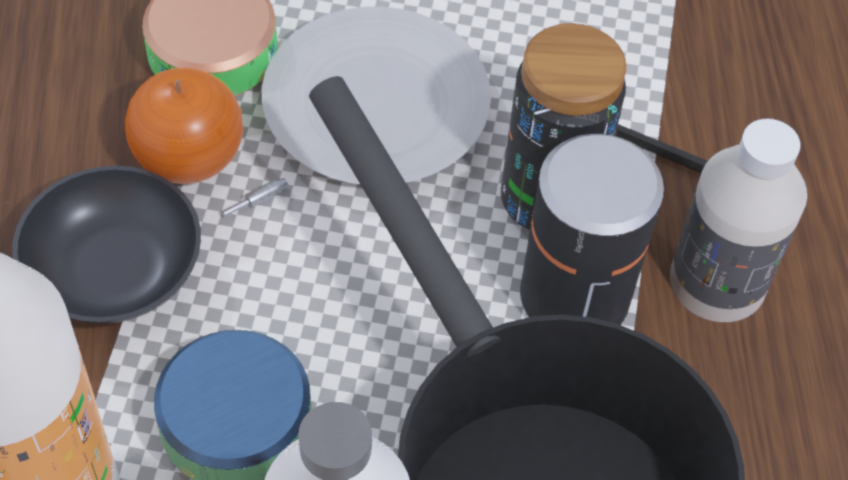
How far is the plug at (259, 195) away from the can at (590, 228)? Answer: 23.4cm
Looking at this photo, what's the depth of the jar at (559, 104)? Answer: 80.7cm
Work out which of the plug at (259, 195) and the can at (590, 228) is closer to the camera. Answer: the can
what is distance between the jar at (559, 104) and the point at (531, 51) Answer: 3.6cm
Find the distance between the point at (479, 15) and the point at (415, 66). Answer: 6.6cm
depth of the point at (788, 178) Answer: 79.6cm
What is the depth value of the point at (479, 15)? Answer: 101.0cm
